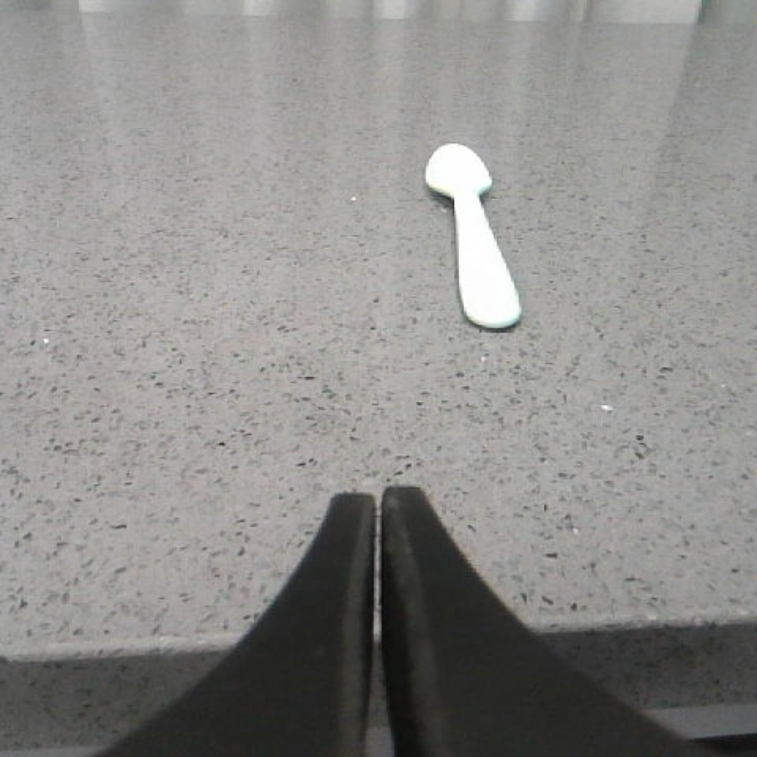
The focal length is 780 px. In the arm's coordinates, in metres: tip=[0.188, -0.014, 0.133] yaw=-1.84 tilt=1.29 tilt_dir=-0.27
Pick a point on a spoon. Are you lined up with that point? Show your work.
Spoon: at (456, 172)
Spot straight below the gripper: (358, 752)
Offset right in the image ≈ 0.048 m
Offset up in the image ≈ 0.286 m
Image right, in the arm's axes = (cos(yaw), sin(yaw)) = (cos(-1.84), sin(-1.84)) = (-0.266, -0.964)
Image up, in the arm's axes = (-sin(yaw), cos(yaw)) = (0.964, -0.266)
Move = offset right × image right + offset up × image up = 0.048 × (-0.266, -0.964) + 0.286 × (0.964, -0.266) = (0.263, -0.122) m
Goal = tip + move = (0.188, -0.014) + (0.263, -0.122) = (0.451, -0.136) m
Distance to move = √(0.263² + (-0.122)²) = 0.290 m
Lined up (within 0.02 m)? 0.290 ≥ 0.02, so no
